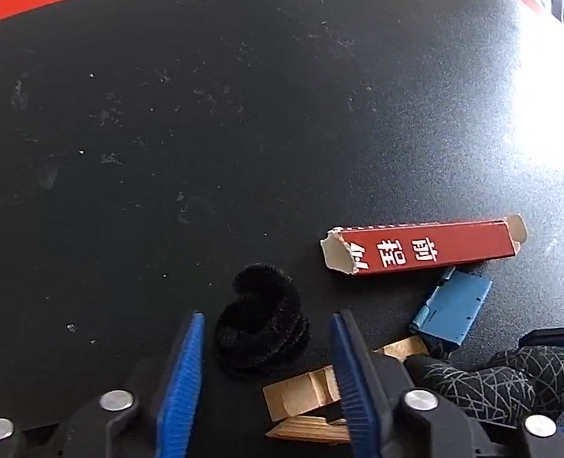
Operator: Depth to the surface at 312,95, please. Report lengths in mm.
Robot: Maybe 189 mm.
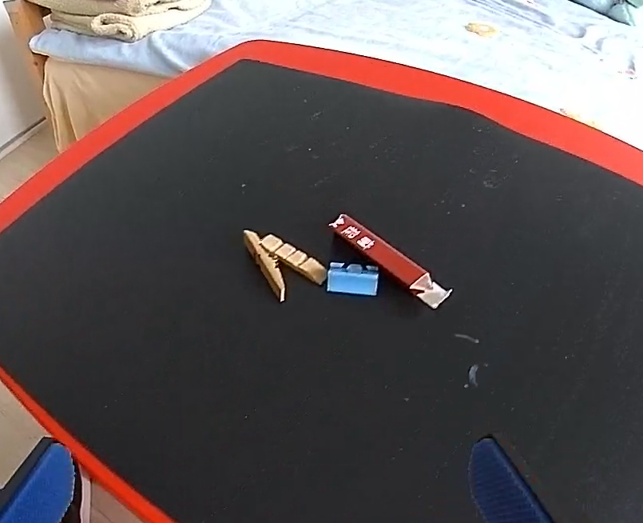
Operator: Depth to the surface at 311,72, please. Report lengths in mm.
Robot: Maybe 542 mm.
